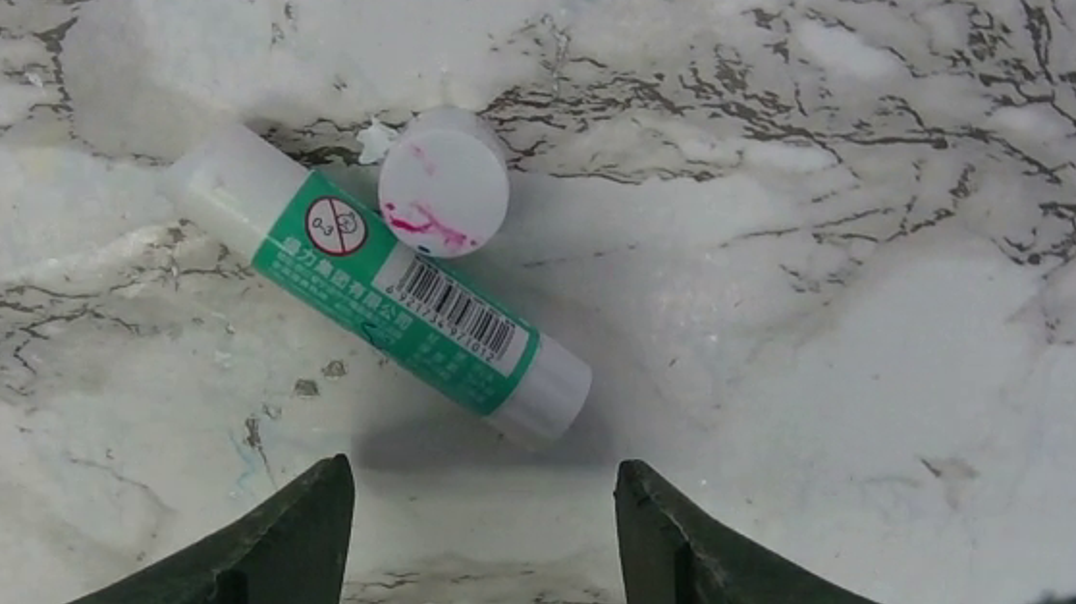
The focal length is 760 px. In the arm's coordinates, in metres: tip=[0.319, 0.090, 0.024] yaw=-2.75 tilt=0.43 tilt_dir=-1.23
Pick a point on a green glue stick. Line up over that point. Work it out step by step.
Green glue stick: at (315, 242)
Spot straight below the gripper: (482, 448)
Error right in the image ≈ -0.023 m
Error up in the image ≈ 0.051 m
Image right, in the arm's axes = (cos(yaw), sin(yaw)) = (cos(-2.75), sin(-2.75)) = (-0.924, -0.382)
Image up, in the arm's axes = (-sin(yaw), cos(yaw)) = (0.382, -0.924)
Move = error right × image right + error up × image up = -0.023 × (-0.924, -0.382) + 0.051 × (0.382, -0.924) = (0.041, -0.038) m
New position = tip + move = (0.319, 0.090) + (0.041, -0.038) = (0.360, 0.052) m
Length of the move = √(0.041² + (-0.038)²) = 0.056 m
Already lined up (within 0.02 m)? 0.056 ≥ 0.02, so no
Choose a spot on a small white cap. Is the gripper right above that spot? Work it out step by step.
Small white cap: at (442, 188)
Spot straight below the gripper: (482, 448)
Error right in the image ≈ -0.004 m
Error up in the image ≈ 0.059 m
Image right, in the arm's axes = (cos(yaw), sin(yaw)) = (cos(-2.75), sin(-2.75)) = (-0.924, -0.382)
Image up, in the arm's axes = (-sin(yaw), cos(yaw)) = (0.382, -0.924)
Move = error right × image right + error up × image up = -0.004 × (-0.924, -0.382) + 0.059 × (0.382, -0.924) = (0.026, -0.053) m
New position = tip + move = (0.319, 0.090) + (0.026, -0.053) = (0.345, 0.037) m
Length of the move = √(0.026² + (-0.053)²) = 0.059 m
Lined up (within 0.02 m)? 0.059 ≥ 0.02, so no
